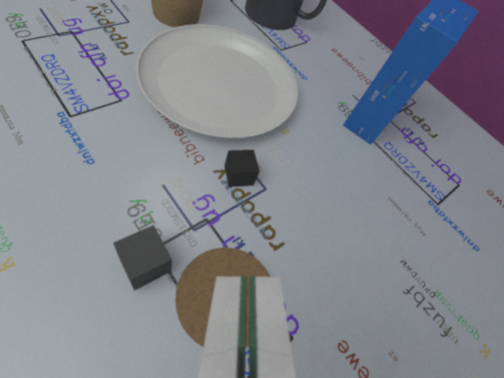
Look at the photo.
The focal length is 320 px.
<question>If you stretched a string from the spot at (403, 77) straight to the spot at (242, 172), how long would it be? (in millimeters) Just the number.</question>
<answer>210</answer>
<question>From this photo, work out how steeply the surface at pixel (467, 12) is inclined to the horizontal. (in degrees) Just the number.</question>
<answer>0</answer>
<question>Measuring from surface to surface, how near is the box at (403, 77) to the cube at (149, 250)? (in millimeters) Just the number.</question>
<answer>293</answer>
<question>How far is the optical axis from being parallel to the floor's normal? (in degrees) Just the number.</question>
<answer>34</answer>
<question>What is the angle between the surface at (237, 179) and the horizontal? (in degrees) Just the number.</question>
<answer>90</answer>
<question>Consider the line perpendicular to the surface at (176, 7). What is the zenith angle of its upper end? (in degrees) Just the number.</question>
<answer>84</answer>
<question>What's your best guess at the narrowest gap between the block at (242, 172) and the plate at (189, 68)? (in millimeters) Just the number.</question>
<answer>25</answer>
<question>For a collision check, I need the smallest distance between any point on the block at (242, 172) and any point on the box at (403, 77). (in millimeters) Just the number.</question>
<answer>159</answer>
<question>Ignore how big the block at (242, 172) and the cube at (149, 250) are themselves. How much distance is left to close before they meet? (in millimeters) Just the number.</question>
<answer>96</answer>
